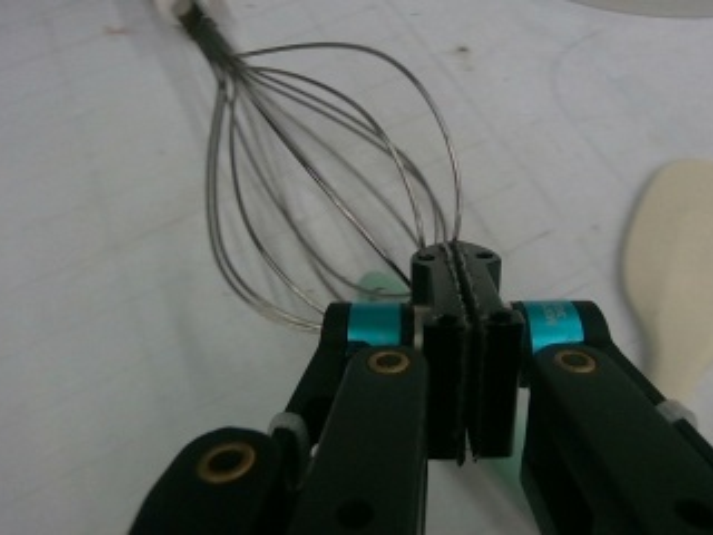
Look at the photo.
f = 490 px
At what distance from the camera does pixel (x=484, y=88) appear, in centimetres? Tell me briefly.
From the viewpoint of this photo, pixel (x=484, y=88) is 16.7 cm away.
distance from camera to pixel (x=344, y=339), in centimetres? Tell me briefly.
From where the picture was taken, pixel (x=344, y=339) is about 8.4 cm away.
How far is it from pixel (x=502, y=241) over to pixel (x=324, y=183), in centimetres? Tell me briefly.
Measured point to point, pixel (x=502, y=241) and pixel (x=324, y=183) are 5.9 cm apart.
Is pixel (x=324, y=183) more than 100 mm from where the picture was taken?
yes
